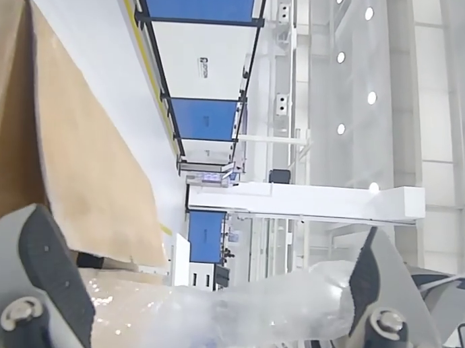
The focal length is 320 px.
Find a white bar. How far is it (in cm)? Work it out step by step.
Location: (404, 204)
Edges: (189, 199), (424, 205)
Apparent size = sqrt((424 - 189)^2 + (205 - 199)^2) = 235 px
True size: about 410.5 cm
Distance = focal length * true size / apparent size = 320 * 410.5 / 235 = 559.0 cm
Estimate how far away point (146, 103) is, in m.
3.444
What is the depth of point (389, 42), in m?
5.645
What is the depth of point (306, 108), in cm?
699.1
